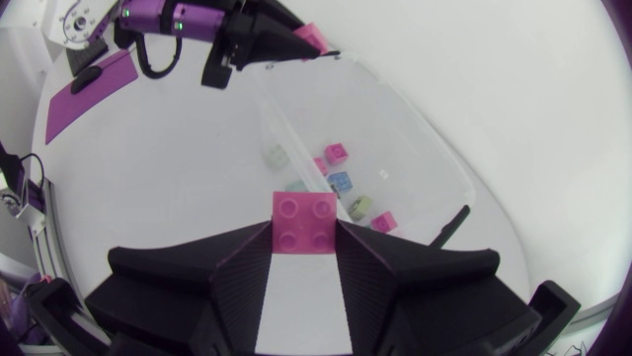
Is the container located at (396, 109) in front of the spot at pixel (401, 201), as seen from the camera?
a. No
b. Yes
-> b
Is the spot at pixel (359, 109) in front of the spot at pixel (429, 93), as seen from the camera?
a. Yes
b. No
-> a
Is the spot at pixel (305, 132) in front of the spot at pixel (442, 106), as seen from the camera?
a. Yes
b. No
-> a
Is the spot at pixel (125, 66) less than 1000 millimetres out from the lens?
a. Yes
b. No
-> a
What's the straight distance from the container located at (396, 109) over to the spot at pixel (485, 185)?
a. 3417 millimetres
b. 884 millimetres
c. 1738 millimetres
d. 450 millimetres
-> d
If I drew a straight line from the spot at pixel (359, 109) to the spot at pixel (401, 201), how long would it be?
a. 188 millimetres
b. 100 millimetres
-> a
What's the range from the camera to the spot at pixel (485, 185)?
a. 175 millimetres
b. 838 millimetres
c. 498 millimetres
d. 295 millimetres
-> c
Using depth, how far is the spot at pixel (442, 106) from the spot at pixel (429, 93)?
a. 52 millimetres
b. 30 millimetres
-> a
